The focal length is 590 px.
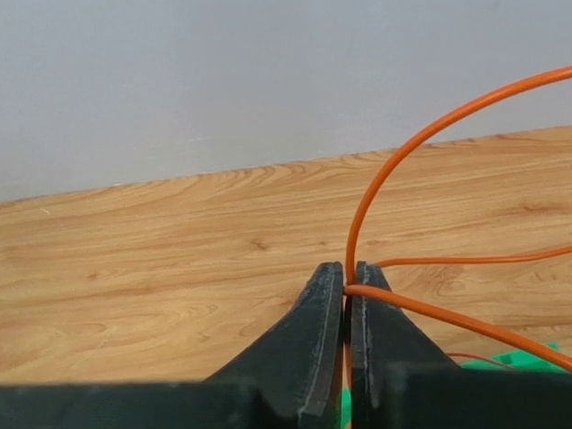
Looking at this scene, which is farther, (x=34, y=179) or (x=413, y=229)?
(x=34, y=179)

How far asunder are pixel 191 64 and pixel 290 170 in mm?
150

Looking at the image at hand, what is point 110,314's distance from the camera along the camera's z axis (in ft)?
1.695

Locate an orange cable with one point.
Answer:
(536,80)

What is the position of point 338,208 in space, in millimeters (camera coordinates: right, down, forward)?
(50, -6, 540)

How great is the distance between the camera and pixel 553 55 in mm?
474

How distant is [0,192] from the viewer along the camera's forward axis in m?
0.592

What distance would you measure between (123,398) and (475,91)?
0.516 metres

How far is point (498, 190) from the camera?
0.523 meters

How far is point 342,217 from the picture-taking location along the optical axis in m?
0.533

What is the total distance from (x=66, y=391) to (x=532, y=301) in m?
0.481

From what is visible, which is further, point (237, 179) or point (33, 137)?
point (237, 179)

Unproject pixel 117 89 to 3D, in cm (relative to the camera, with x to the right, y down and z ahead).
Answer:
(-13.4, -10.0, 48.6)

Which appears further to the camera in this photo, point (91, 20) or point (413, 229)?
point (413, 229)

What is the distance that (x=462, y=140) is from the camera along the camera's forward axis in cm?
55.9

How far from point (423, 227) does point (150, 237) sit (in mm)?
249

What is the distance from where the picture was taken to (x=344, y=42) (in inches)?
17.89

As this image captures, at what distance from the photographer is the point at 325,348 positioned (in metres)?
0.092
